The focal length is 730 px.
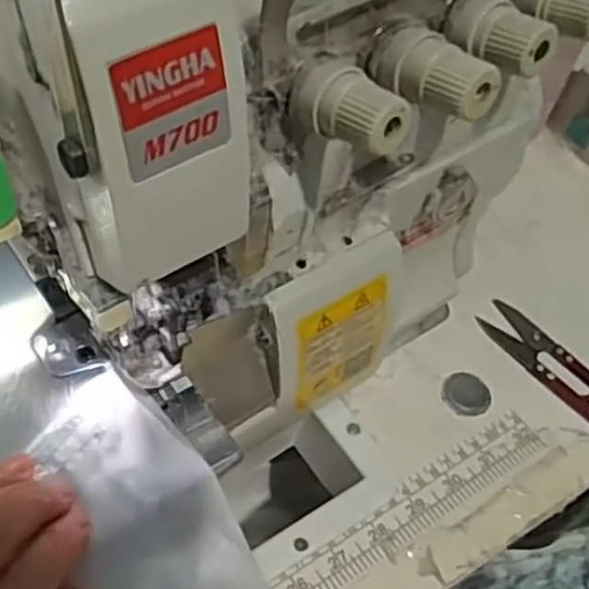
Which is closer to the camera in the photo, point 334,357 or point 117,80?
point 117,80

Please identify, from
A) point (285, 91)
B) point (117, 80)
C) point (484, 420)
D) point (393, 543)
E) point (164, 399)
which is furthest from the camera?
point (484, 420)

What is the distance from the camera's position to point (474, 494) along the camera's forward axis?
15.33 inches

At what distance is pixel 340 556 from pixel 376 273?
0.463 feet

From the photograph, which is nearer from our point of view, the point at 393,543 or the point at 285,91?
the point at 285,91

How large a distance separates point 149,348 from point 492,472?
0.216m

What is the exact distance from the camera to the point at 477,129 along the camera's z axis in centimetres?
33.8

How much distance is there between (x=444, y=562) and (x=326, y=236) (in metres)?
0.174

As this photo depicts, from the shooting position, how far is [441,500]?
1.259 ft

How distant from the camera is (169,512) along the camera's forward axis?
9.79 inches

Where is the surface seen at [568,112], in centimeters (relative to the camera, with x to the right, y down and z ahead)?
(17.8, -11.8, 53.9)

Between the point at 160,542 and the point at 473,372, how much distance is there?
0.240 meters

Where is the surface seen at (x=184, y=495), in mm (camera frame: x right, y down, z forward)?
(-39, 72, 252)

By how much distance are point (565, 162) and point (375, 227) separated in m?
0.262

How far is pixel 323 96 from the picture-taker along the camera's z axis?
23.7 centimetres

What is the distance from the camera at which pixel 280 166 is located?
26.2 centimetres

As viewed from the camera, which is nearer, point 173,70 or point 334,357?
point 173,70

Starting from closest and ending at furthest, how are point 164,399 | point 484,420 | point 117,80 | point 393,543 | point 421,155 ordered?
1. point 117,80
2. point 164,399
3. point 421,155
4. point 393,543
5. point 484,420

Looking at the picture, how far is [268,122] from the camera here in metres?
0.251

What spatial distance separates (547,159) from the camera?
54.3 centimetres

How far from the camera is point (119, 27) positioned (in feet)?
0.591

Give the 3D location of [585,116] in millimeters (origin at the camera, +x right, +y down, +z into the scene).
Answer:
(187, -114, 532)

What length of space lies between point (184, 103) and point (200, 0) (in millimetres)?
25
